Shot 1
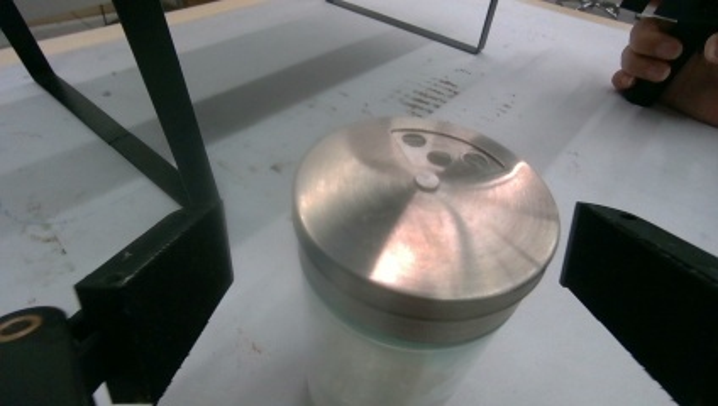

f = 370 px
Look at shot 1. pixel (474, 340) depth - 6.4 centimetres
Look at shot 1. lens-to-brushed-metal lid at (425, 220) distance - 6.2 centimetres
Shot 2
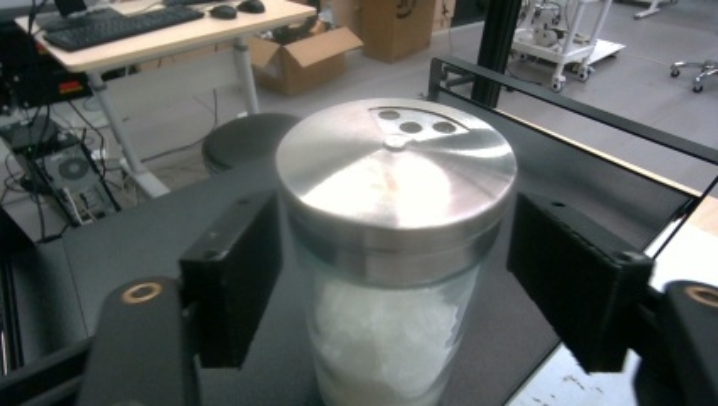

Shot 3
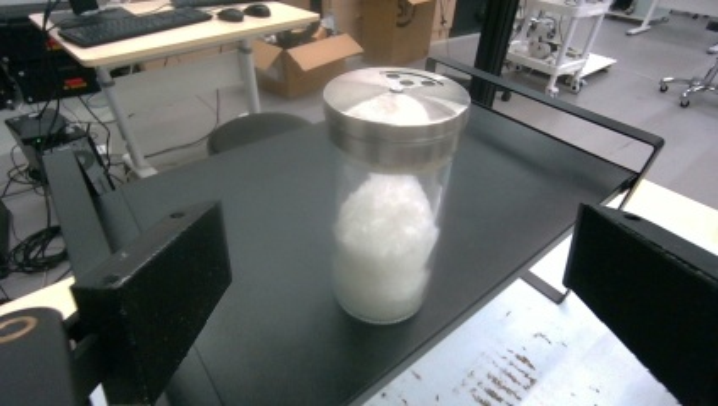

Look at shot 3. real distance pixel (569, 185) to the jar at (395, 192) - 19.3 centimetres
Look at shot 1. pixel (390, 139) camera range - 7.8 centimetres
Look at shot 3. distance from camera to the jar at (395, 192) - 12.0 centimetres
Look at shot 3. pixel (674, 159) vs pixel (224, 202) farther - pixel (674, 159)
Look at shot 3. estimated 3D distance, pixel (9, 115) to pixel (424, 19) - 266.0 centimetres
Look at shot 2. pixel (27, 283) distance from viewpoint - 17.3 centimetres
